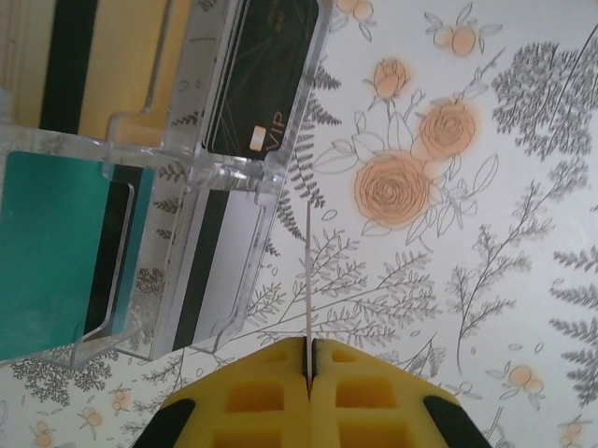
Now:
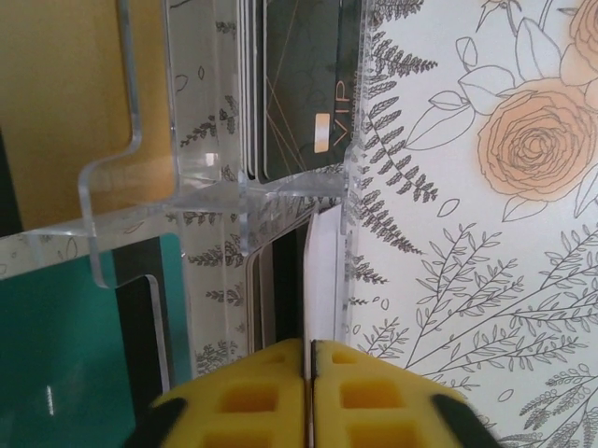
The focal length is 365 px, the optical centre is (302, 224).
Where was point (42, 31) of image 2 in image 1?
[114, 44]
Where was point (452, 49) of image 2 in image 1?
[352, 116]
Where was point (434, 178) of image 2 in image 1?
[324, 193]
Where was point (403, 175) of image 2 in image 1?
[305, 185]
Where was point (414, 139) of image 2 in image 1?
[317, 164]
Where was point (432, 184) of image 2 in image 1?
[322, 196]
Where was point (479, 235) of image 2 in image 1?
[345, 240]
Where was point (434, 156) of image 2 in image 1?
[327, 179]
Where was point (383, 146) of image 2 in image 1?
[297, 163]
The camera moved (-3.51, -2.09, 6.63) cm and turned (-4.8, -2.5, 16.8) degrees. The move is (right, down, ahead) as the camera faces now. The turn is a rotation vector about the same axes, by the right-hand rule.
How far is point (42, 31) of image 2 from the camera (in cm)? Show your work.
Same point in image 1: (114, 44)
Lens distortion: small
Without the rotation = (114, 44) rotated by (4.8, 2.5, -16.8) degrees = (78, 72)
Parallax in y = 72 - 31 = 41 px
Pixels from centre = 72 - 224 = -152 px
Depth = (focal length * move down - pixels from centre * move ahead) / parallax = (365 * (-2.09) - (-152) * 6.63) / 41 = (-762.85 - (-1007.76)) / 41 = 244.91 / 41 = 6.0 cm
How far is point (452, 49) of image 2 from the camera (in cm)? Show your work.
Same point in image 1: (352, 116)
Lens distortion: small
Without the rotation = (352, 116) rotated by (4.8, 2.5, -16.8) degrees = (331, 69)
Parallax in x = 331 - 452 = -121 px
Pixels from centre = 331 - 302 = 29 px
Depth = (focal length * move right - pixels from centre * move ahead) / parallax = (365 * (-3.51) - 29 * 6.63) / (-121) = (-1281.15 - 192.27) / (-121) = -1473.42 / (-121) = 12.2 cm
